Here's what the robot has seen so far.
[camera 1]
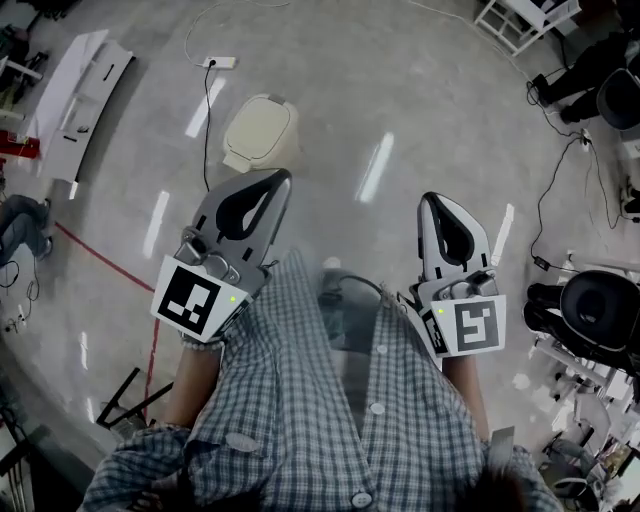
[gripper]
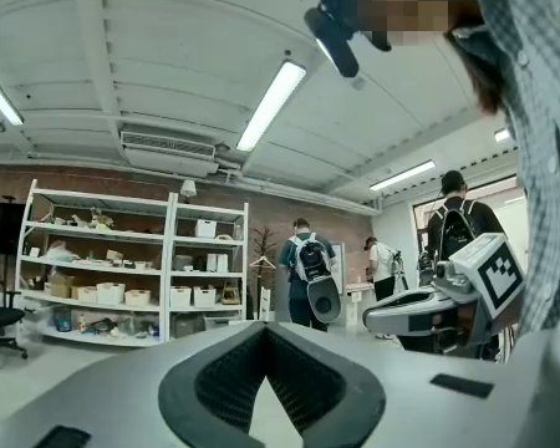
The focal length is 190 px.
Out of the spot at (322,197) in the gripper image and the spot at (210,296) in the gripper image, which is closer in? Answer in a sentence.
Measured from the camera, the closer of the spot at (322,197) in the gripper image and the spot at (210,296) in the gripper image is the spot at (210,296) in the gripper image.

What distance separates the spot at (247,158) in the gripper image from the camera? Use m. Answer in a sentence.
Looking through the camera, the spot at (247,158) in the gripper image is about 2.8 m away.

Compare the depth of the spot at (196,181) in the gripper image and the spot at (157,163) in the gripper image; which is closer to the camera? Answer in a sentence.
Of the spot at (196,181) in the gripper image and the spot at (157,163) in the gripper image, nearest the camera position is the spot at (157,163) in the gripper image.

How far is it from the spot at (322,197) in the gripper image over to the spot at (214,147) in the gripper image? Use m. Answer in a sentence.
The spot at (322,197) in the gripper image and the spot at (214,147) in the gripper image sit about 2.3 m from each other.

